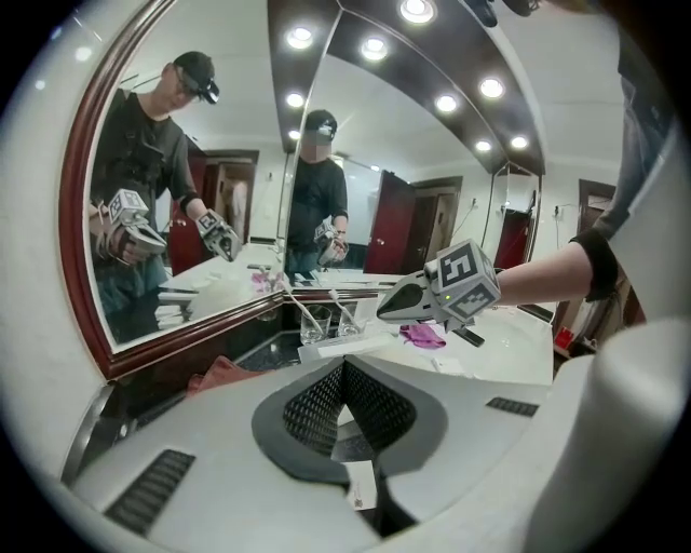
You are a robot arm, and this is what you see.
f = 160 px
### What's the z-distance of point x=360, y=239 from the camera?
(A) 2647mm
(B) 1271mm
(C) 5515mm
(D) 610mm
(A) 2647mm

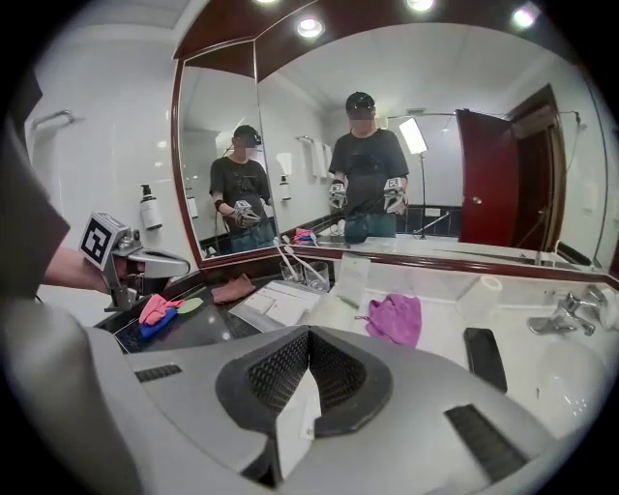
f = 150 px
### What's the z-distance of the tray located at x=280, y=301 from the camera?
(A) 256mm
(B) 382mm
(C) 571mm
(B) 382mm

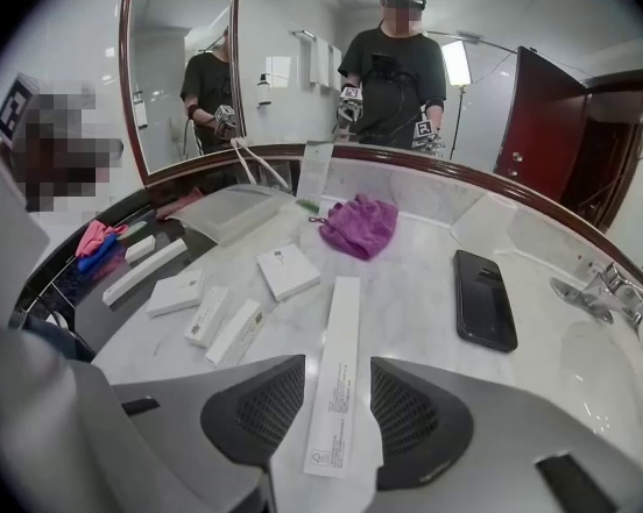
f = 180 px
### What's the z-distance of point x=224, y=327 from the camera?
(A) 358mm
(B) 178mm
(B) 178mm

